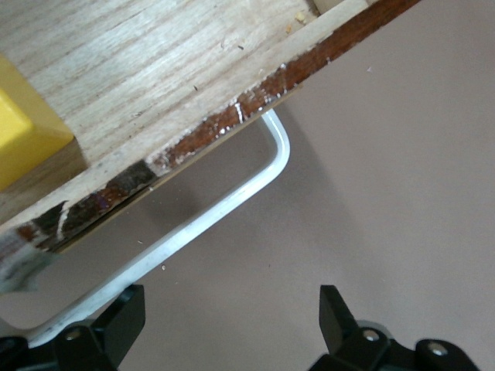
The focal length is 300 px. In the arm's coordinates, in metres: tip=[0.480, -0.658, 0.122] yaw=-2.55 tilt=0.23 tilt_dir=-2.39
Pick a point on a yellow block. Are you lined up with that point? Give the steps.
Yellow block: at (33, 133)
Spot straight below the gripper: (209, 247)
Offset right in the image ~ -0.080 m
Offset up in the image ~ 0.087 m
Image right, in the arm's axes = (cos(yaw), sin(yaw)) = (cos(-2.55), sin(-2.55)) = (-0.830, -0.558)
Image up, in the arm's axes = (-sin(yaw), cos(yaw)) = (0.558, -0.830)
Move = offset right * image right + offset up * image up = -0.080 * (-0.830, -0.558) + 0.087 * (0.558, -0.830) = (0.115, -0.028) m
Target = tip + move = (0.480, -0.658) + (0.115, -0.028) = (0.595, -0.686) m
Distance to move = sqrt(0.115**2 + (-0.028)**2) = 0.118 m
Lined up (within 0.02 m)? 0.118 >= 0.02, so no
